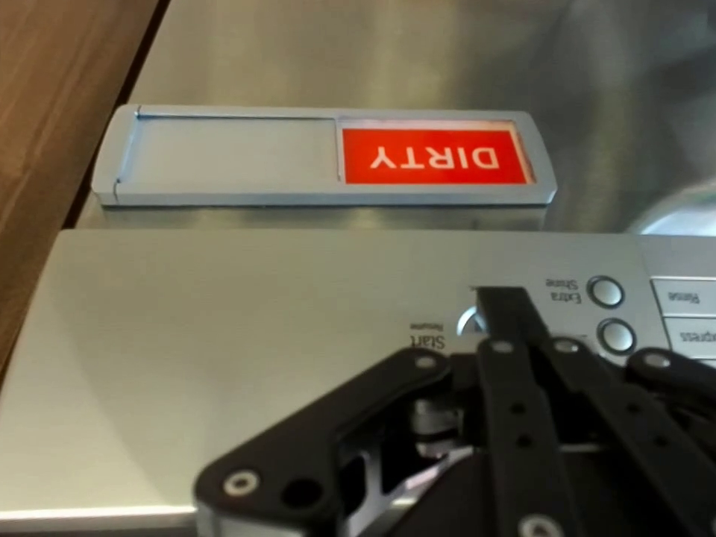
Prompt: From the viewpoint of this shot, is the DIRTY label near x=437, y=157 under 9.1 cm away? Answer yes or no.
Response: no

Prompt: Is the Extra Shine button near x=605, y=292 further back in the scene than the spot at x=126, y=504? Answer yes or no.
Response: yes

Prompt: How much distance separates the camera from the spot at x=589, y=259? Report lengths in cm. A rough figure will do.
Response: approx. 19 cm

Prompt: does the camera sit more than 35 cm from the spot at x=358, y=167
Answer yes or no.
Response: no

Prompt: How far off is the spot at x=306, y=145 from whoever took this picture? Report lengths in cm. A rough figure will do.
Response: approx. 23 cm

